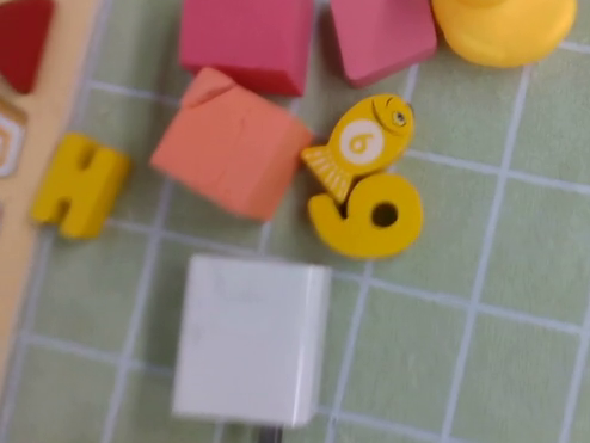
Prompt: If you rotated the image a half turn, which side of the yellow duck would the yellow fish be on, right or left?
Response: Right

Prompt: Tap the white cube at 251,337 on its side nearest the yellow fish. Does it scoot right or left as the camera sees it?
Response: Left

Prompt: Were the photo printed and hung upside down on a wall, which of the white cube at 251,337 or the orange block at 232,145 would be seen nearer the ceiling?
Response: The white cube

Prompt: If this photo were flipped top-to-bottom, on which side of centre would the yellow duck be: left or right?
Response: Right

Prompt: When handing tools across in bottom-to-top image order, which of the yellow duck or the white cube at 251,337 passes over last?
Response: The yellow duck

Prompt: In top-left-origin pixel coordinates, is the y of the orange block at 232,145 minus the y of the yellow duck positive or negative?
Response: Positive

